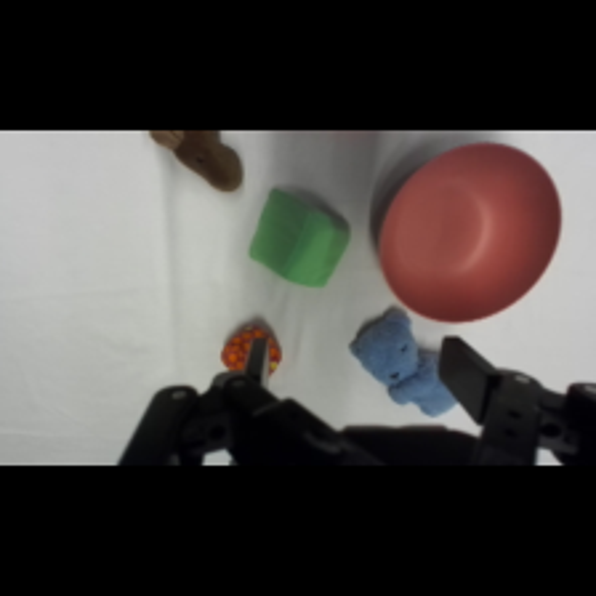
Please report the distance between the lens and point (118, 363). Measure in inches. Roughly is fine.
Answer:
about 17 inches
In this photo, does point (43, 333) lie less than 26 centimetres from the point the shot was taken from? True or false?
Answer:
false
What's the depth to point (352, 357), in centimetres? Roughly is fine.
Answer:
about 42 centimetres
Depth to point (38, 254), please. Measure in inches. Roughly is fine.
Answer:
about 15 inches
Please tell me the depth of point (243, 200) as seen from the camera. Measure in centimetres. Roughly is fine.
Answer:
about 36 centimetres
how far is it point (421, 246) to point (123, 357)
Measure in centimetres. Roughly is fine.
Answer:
about 40 centimetres
